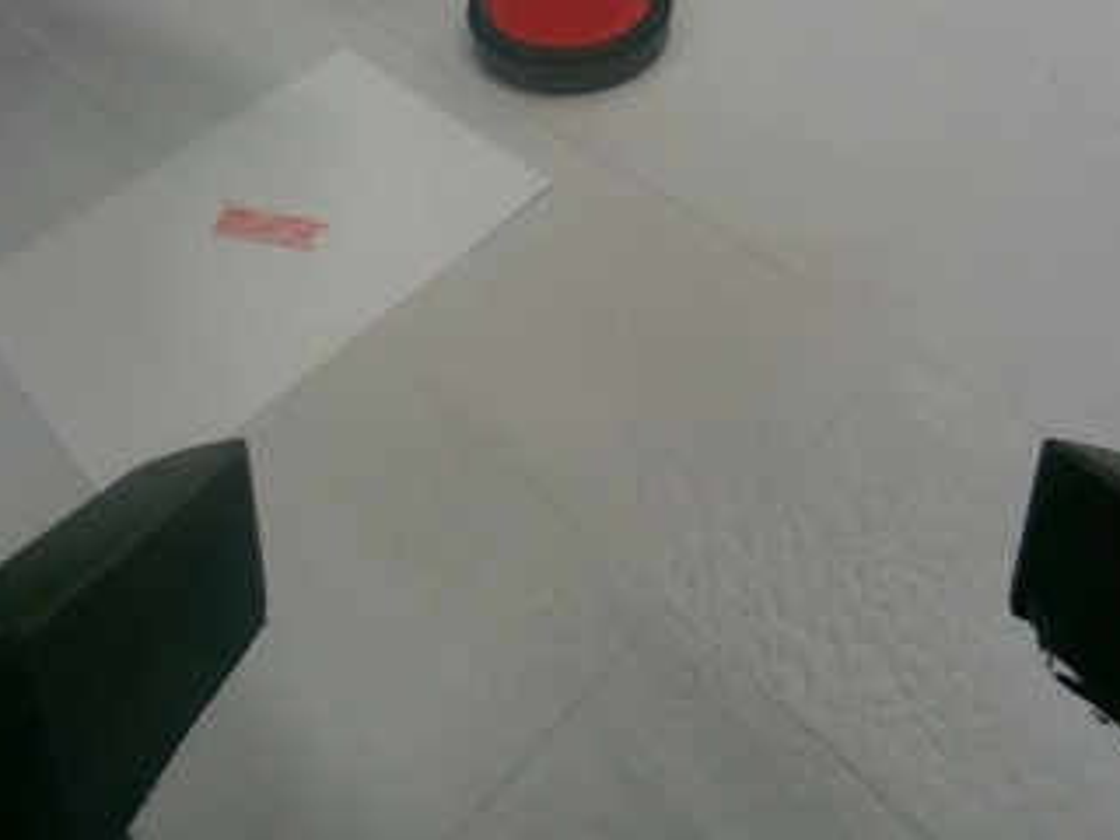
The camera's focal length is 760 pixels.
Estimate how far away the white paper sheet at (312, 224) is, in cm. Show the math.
Physical span: about 14.7 cm
Opposite edges: (31, 401), (465, 130)
Span in the image = sqrt((465 - 31)^2 + (401 - 130)^2) = 512 px
Depth = focal length * physical span / span in the image = 760 * 14.7 / 512 = 21.8 cm
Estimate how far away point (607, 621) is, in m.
0.165
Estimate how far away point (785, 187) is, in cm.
22.2
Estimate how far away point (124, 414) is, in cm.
19.9
